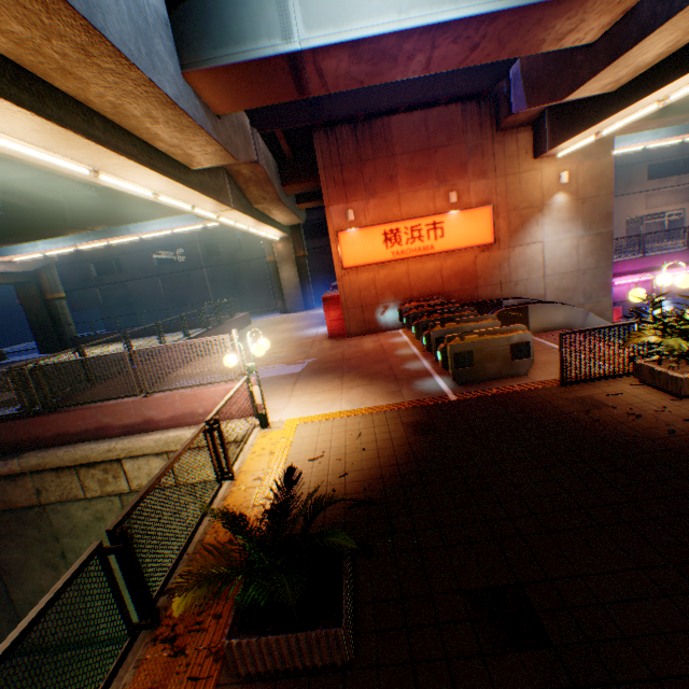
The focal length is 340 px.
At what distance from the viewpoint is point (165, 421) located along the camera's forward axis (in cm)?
859

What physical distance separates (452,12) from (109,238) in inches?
989

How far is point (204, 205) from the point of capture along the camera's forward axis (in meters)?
12.4

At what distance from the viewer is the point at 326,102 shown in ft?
46.2

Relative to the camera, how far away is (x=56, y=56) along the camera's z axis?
4.88 meters

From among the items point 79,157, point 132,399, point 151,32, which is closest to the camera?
point 151,32

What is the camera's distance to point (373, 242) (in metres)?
15.0

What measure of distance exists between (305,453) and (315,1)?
8880 mm

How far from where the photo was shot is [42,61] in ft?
16.2

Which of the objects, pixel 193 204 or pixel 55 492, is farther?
pixel 193 204

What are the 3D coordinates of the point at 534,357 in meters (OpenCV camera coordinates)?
(5.20, 0.37, 9.43)

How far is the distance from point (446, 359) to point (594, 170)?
12.6 metres

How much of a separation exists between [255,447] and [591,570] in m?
5.62

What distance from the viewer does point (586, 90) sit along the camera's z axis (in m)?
9.50

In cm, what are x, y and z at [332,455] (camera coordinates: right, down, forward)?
(-23, 203, 628)

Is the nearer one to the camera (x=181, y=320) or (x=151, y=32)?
(x=151, y=32)

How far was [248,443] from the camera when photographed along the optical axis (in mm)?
7531

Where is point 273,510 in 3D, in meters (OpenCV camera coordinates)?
(-0.73, 1.73, 3.58)

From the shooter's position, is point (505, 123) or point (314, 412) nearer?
point (314, 412)

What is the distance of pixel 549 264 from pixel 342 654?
16665 mm

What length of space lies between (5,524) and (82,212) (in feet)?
51.9

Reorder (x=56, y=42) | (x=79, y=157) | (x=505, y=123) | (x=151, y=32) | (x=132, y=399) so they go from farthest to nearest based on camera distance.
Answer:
(x=505, y=123) → (x=132, y=399) → (x=79, y=157) → (x=151, y=32) → (x=56, y=42)

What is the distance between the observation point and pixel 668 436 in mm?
5230
